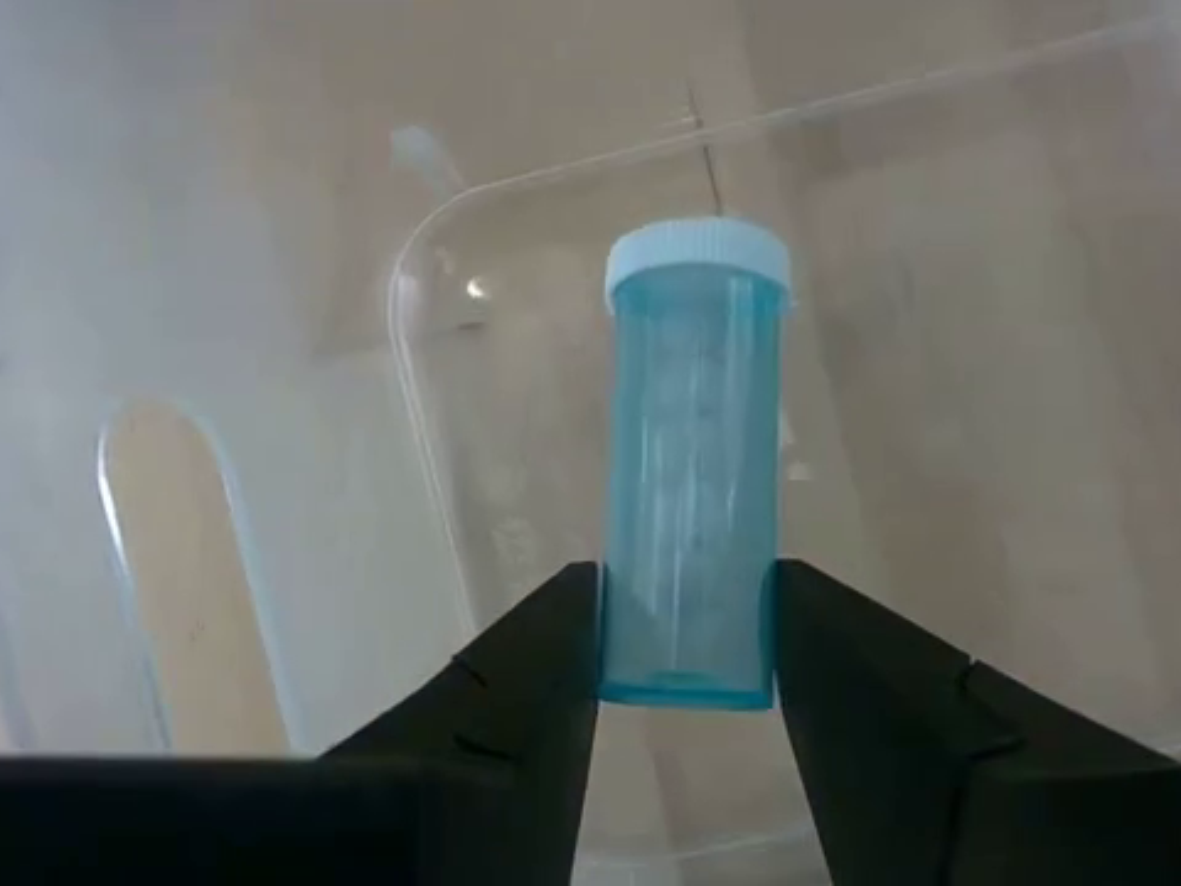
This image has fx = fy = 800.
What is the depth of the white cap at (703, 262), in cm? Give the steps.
Actual span ≈ 2.5 cm
Endpoints: (605, 265), (787, 260)
Span in pixels = √((787 − 605)² + (265 − 260)²) = 182 px
Distance = focal length × actual span ÷ span in pixels = 800 × 2.5 ÷ 182 = 11.0 cm
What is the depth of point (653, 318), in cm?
10.9
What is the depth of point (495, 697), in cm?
6.7
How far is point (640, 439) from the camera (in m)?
0.107
